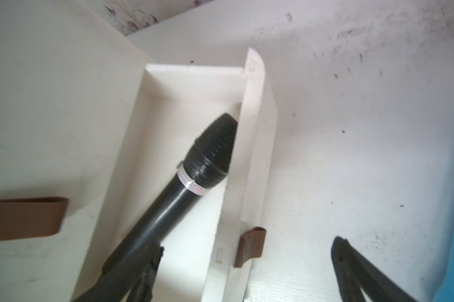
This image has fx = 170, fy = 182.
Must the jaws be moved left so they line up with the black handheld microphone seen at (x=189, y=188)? yes
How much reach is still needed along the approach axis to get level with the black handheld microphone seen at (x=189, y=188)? around 66 mm
